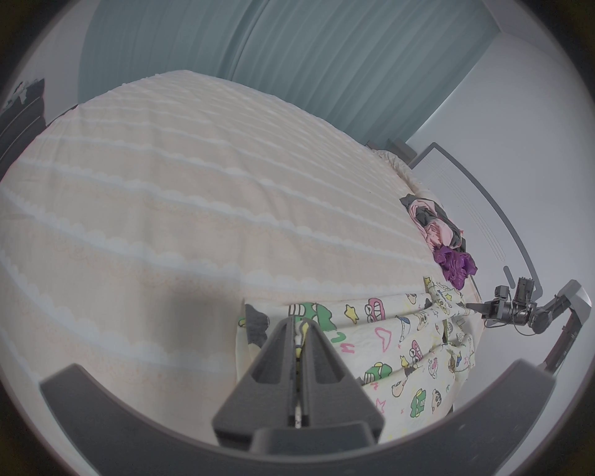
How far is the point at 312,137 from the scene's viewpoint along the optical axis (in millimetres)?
518

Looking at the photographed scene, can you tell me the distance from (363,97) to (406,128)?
2.175 feet

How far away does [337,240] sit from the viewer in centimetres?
24.5

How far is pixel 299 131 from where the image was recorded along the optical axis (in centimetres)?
49.8

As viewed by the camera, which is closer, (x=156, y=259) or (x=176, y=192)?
(x=156, y=259)

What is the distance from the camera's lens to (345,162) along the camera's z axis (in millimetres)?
518

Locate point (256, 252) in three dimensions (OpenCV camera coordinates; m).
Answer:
(-0.042, 0.015, 0.167)

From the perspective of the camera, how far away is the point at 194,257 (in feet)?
0.432

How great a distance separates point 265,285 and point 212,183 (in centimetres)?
14.6

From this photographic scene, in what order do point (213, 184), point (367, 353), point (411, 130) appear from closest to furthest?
point (367, 353) → point (213, 184) → point (411, 130)

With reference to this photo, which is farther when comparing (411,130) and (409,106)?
(411,130)

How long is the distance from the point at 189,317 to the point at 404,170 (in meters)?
1.357

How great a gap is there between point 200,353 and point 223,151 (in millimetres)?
280

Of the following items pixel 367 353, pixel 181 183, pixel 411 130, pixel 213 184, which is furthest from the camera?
pixel 411 130

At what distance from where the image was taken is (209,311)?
0.375ft

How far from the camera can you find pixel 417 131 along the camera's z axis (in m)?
1.247

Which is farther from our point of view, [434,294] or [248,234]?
[434,294]

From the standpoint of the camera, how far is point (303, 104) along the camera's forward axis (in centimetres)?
103.1

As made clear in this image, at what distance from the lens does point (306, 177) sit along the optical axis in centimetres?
31.4

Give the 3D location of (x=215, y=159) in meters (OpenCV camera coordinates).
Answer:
(-0.124, -0.121, 0.219)

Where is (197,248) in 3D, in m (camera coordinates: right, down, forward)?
(-0.093, 0.010, 0.138)

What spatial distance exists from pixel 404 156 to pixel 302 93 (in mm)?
1103

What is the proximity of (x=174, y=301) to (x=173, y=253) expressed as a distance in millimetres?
44
